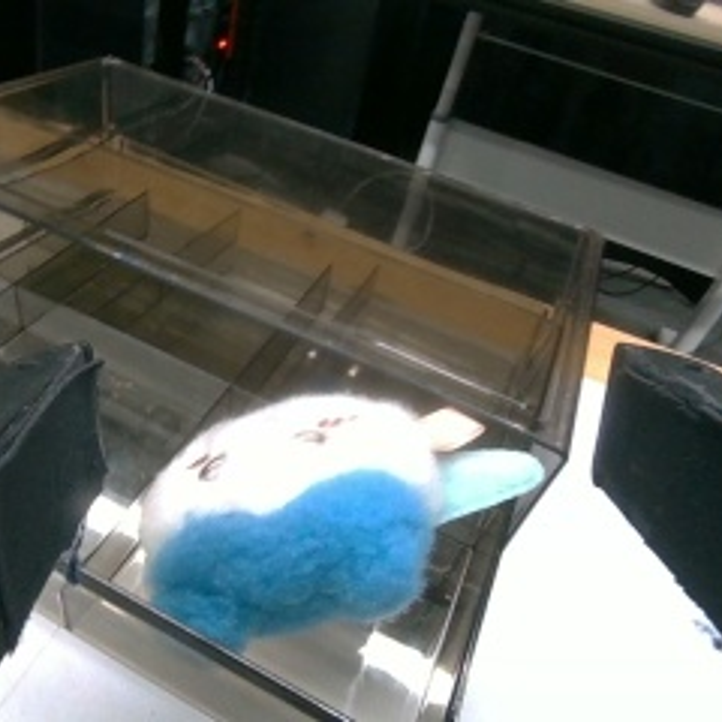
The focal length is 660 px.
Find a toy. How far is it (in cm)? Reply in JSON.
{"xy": [308, 521], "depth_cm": 11.6}
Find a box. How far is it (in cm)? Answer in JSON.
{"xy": [188, 272], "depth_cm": 17.6}
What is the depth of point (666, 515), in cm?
8.8
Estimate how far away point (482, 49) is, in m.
1.486
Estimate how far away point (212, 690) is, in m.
0.119
